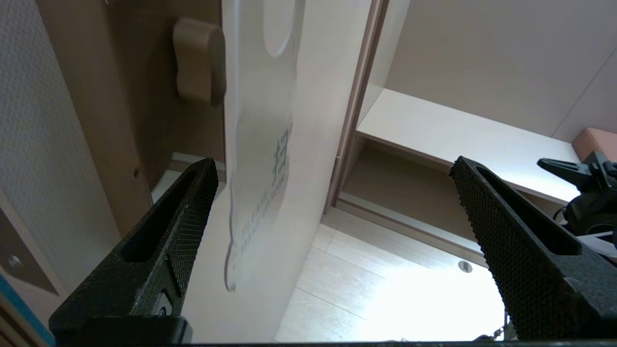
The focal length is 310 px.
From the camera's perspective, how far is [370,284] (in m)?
1.144

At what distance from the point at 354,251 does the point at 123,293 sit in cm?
121.9

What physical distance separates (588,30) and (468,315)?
103.2cm

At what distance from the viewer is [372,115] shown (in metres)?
1.231

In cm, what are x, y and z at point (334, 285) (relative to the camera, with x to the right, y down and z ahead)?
(9.5, 39.2, 112.9)

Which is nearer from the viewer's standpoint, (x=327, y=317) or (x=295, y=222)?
(x=295, y=222)

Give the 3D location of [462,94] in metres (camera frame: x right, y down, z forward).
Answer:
(0.629, -0.333, 1.272)

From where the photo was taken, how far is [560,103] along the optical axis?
116.1 cm

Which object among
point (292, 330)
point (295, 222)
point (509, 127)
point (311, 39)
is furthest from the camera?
point (509, 127)

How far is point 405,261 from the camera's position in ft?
4.022

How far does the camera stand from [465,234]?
129.5cm

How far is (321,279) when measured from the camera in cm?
113.9

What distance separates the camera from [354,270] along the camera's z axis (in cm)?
117.7

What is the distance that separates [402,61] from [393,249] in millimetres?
764

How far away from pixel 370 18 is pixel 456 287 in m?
0.984

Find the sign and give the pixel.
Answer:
[255, 144]

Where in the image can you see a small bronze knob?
(197, 63)

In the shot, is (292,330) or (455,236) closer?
(292,330)

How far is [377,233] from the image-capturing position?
130.3cm
